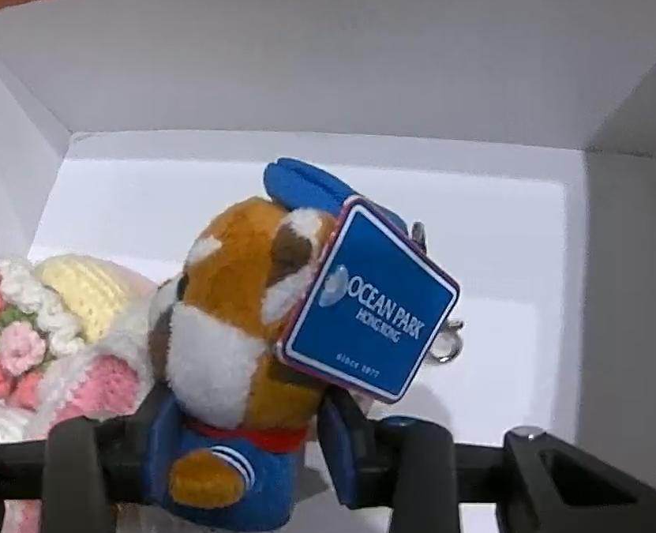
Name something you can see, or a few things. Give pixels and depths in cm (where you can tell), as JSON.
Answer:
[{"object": "crochet doll", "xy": [42, 337]}, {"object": "plush", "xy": [231, 353], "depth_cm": 12.0}]

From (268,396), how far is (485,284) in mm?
125

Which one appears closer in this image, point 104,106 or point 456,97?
point 456,97

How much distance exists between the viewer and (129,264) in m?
0.264

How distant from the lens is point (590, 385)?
19.9 cm

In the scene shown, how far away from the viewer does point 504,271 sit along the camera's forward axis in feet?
0.727

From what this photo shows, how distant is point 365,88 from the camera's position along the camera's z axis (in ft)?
0.746

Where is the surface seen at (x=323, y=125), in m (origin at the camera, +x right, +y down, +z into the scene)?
(-0.001, -0.061, 0.257)

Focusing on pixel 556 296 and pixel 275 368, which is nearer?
pixel 275 368

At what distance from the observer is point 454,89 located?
8.57 inches

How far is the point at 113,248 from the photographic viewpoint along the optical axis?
26.9 cm

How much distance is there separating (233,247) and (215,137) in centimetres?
15.8

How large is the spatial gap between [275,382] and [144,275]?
0.141 meters

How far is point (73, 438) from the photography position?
88 mm

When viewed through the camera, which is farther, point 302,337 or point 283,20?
point 283,20

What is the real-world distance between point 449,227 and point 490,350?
5.2cm

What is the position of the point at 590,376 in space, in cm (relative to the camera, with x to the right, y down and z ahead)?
(9.6, 3.9, 20.0)

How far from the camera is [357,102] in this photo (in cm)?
23.6
